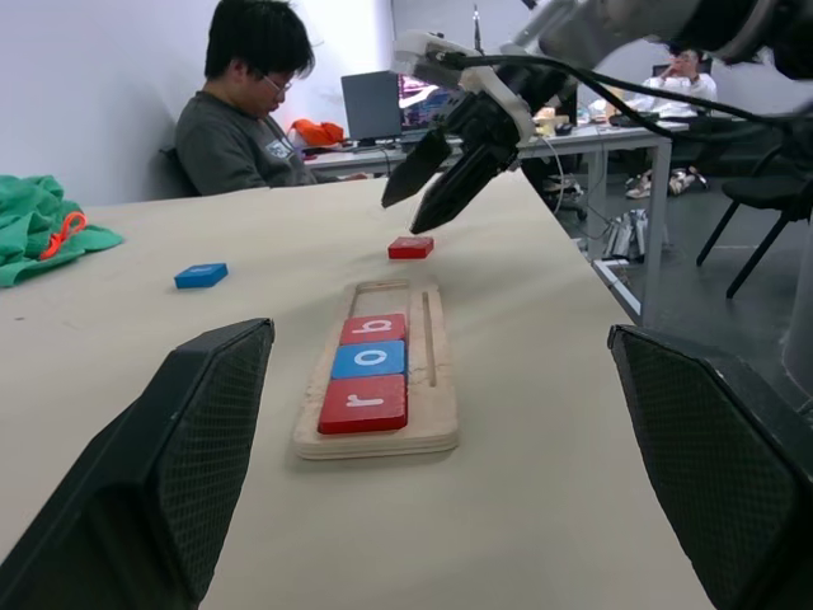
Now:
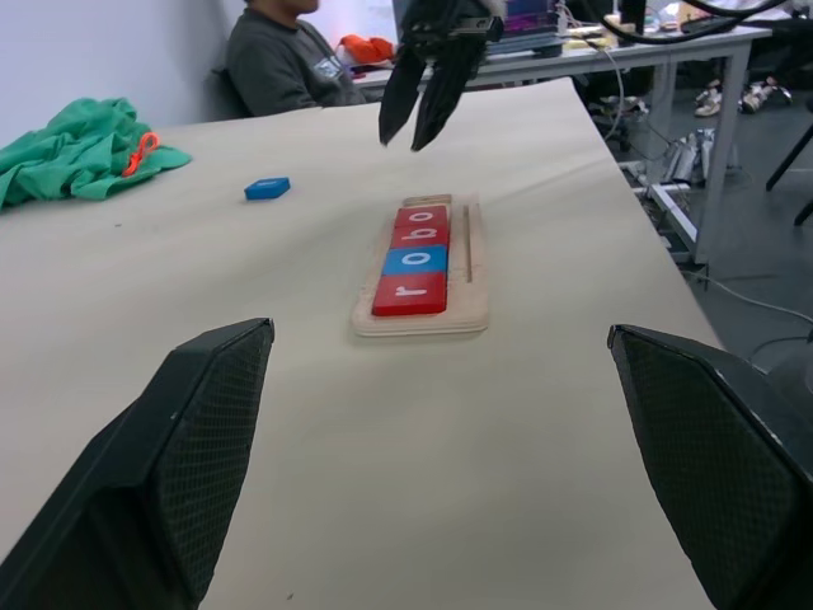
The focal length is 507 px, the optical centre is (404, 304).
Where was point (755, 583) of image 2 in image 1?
on the gripper
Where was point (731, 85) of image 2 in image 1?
[658, 173]
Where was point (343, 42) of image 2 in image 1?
[295, 126]
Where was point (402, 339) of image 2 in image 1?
[354, 465]
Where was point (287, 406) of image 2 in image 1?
hidden
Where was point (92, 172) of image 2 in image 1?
[2, 254]
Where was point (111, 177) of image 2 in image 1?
[24, 260]
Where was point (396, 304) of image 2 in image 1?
[348, 418]
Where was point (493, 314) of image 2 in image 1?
[464, 426]
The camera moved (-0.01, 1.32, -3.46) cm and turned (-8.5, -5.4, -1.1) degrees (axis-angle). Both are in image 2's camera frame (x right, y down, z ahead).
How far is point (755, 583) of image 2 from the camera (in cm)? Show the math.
Match in image 1: it moves with the camera, so can't triangulate
Depth by eye ≈ 6.0 cm
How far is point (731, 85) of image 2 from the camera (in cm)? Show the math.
Match in image 1: (658, 173)
Lens distortion: small
Without the rotation = (658, 173) rotated by (8.5, 5.4, 1.1) degrees = (740, 85)
Disparity in x = 740 − 731 = 9 px, too small to triangulate
Depth by eye ≈ 121.2 cm
